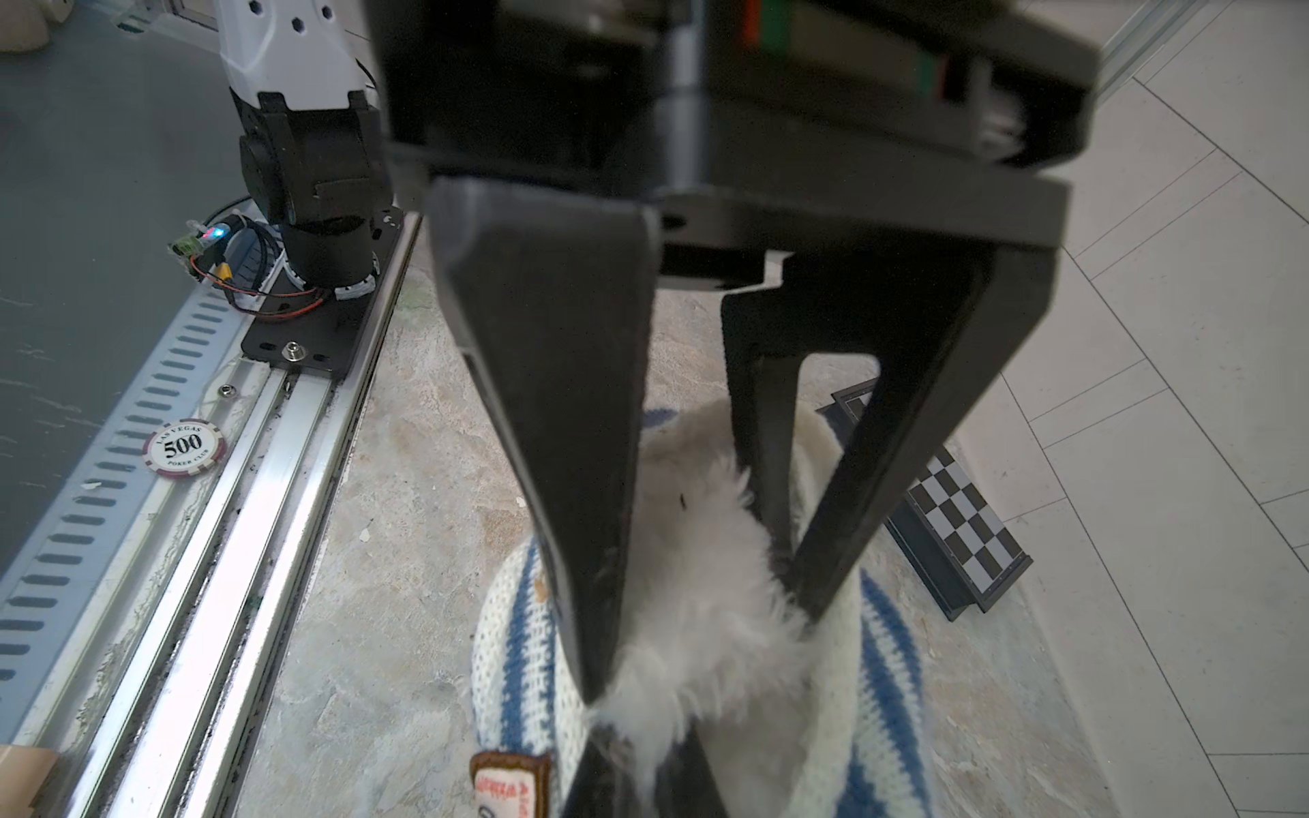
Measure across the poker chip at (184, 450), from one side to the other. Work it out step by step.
True size ≈ 3.9 cm
Opposite edges: (175, 422), (193, 475)
Apparent size = sqrt((193 - 175)^2 + (475 - 422)^2) = 56 px
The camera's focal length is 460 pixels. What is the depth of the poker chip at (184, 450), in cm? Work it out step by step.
Depth = focal length * true size / apparent size = 460 * 3.9 / 56 = 32.0 cm
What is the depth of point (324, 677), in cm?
27.7
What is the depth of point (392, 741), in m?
0.274
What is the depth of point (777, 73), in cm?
4.3
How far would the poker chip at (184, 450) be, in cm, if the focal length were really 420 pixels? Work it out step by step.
Depth = focal length * true size / apparent size = 420 * 3.9 / 56 = 29.2 cm
